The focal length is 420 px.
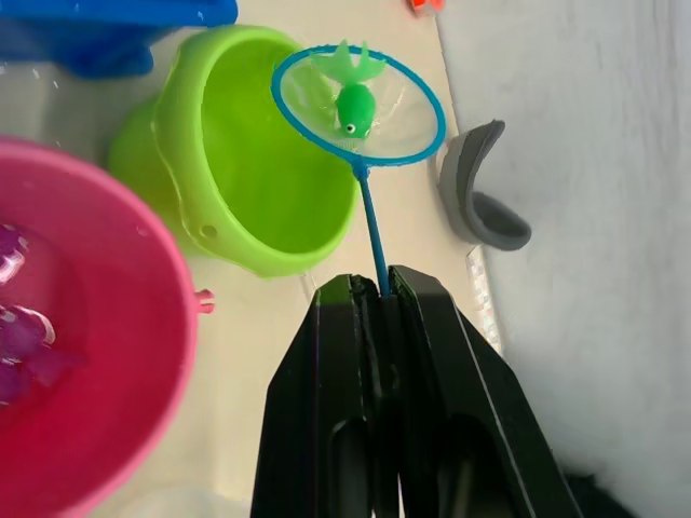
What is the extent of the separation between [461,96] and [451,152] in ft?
0.301

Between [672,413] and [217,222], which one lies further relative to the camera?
[672,413]

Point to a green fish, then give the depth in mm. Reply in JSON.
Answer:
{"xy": [355, 106], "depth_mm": 169}

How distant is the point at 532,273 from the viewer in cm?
55.7

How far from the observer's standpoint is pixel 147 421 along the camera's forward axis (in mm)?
147

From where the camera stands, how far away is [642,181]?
44.0cm

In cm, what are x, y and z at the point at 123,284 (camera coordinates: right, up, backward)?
(-9.0, -1.1, -16.9)

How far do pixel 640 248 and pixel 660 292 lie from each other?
0.061m

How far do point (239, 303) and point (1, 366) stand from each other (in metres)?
0.111

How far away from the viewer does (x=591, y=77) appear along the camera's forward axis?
1.407ft

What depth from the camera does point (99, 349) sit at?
176mm

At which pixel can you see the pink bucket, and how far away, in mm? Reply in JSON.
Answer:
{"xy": [76, 313], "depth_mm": 178}

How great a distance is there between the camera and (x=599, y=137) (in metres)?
0.447

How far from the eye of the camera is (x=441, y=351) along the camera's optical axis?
2.45 inches

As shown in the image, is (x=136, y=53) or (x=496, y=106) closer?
(x=136, y=53)

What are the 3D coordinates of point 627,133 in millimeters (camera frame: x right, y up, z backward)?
(290, 126, -430)

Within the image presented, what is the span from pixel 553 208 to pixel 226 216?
0.454m

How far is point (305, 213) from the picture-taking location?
22.1 centimetres

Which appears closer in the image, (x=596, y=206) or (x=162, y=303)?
(x=162, y=303)
